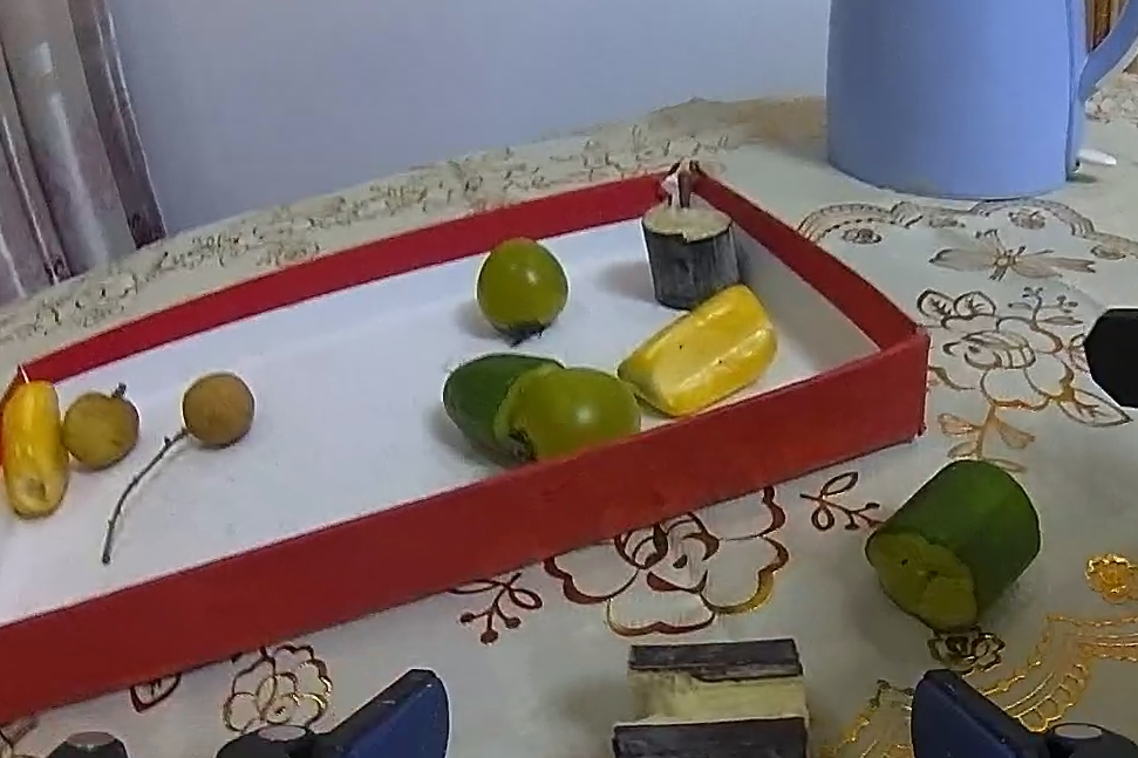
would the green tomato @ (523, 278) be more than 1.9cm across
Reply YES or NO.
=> YES
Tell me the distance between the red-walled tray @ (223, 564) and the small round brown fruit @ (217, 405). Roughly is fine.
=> 11cm
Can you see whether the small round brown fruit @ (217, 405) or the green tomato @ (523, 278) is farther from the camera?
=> The green tomato
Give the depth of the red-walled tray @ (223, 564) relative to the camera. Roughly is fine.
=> 19cm
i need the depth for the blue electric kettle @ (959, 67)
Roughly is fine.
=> 41cm
